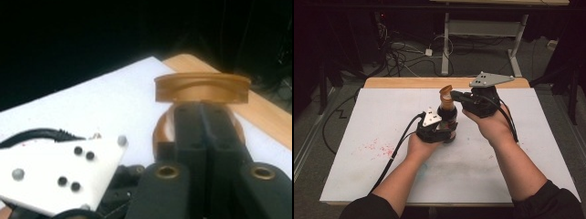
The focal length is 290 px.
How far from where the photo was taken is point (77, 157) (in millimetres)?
151

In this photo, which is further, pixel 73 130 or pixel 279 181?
pixel 73 130

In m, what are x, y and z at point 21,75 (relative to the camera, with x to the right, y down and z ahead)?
(-0.353, -0.099, 0.870)

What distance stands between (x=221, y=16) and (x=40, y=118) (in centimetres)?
111.8

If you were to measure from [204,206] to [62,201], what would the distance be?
79mm

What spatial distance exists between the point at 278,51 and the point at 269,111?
120.8 centimetres

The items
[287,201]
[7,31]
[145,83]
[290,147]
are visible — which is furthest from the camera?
[7,31]

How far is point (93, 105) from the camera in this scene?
0.507 m

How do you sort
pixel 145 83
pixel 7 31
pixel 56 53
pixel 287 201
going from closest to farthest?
pixel 287 201, pixel 145 83, pixel 7 31, pixel 56 53

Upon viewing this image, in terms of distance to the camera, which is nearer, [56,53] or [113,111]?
[113,111]

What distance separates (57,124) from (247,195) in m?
0.437

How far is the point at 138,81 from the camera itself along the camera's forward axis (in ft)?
1.848

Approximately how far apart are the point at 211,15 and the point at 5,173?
4.596 feet

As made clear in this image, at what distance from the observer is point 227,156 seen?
0.247 ft

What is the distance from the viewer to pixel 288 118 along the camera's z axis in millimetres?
498

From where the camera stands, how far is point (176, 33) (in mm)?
1261

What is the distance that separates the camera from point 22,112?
49.3cm

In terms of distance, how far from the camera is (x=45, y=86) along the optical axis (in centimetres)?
93.8

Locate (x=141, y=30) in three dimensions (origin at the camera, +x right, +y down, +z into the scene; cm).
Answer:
(-1.4, -28.5, 104.8)

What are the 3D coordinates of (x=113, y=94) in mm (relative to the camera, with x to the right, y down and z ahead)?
(-57, -26, 530)

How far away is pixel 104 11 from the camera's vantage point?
92.7 centimetres

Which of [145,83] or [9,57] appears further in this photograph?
[9,57]

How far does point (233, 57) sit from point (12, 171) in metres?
1.406
